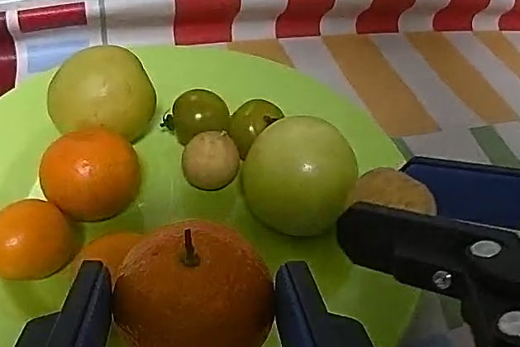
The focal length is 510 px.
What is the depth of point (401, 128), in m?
0.271
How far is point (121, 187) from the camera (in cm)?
20.4
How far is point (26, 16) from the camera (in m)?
0.286
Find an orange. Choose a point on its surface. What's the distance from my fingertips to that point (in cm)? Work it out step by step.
Where the fingertips would meet: pixel (191, 277), depth ≈ 13.1 cm
Orange: pixel (90, 174), depth ≈ 19.7 cm
Forward = object depth - fingertip depth = 19.7 - 13.1 = 6.6 cm
Right of the fingertips ≈ -4.0 cm
Down from the fingertips ≈ -2.3 cm
Distance = √(forward² + right² + down²) = √(6.6² + (-4.0)² + (-2.3)²) = 8.1 cm
